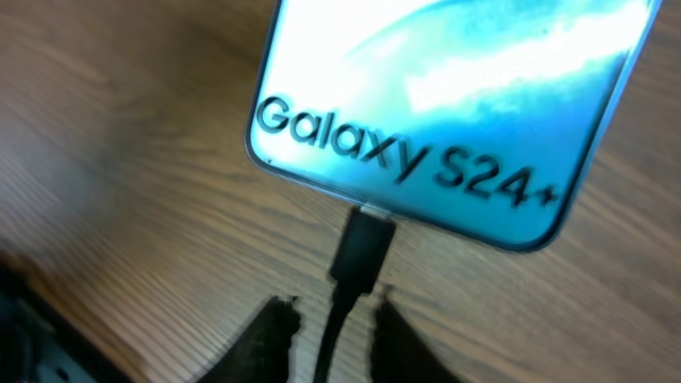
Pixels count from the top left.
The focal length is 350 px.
Query: If you stretched a string from point 322,300 straight to point 378,111, how long would it be? Give it in cm. Round it. Reply in plain English.
Result: ~22cm
Query: How far is point 479,45 from where the picture was taken? Give it in cm. Round it. Reply in plain English.
Result: Depth: 7cm.
Query: Estimate how far from the lens point 194,315 is. Give it in cm. Round it. Reply in plain English.
Result: The camera is 29cm from point 194,315.
Query: In this picture, how far from the camera is point 378,111? Give it in cm. Round it. Reply in plain English.
Result: Approximately 8cm.
Query: Judging by depth only, is point 516,38 nearer to the viewer than point 48,343?
Result: Yep.
Query: Where along the depth axis is point 322,300, counting from the camera? Give it in cm. Round it. Reply in plain English.
Result: Depth: 27cm.
Query: how far away is point 301,234 from the camera in this shot
Give it in cm. Round it. Reply in plain English.
Result: I'd say 28cm.
